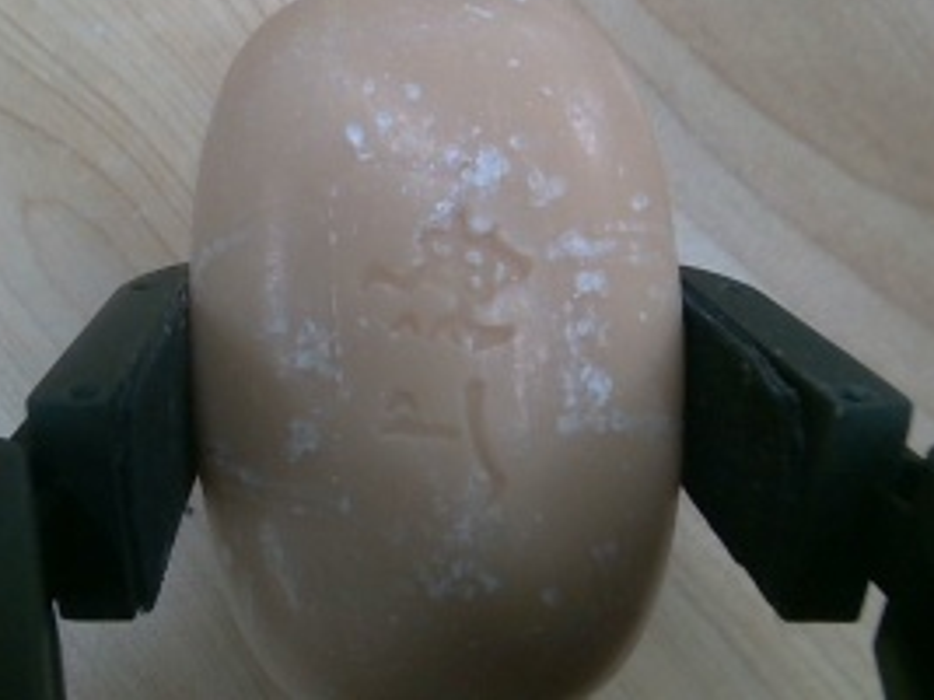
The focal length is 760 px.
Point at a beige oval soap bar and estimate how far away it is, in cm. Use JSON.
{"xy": [435, 281], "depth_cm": 7.5}
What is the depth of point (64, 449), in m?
0.068
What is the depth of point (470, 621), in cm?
7.5
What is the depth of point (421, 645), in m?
0.076
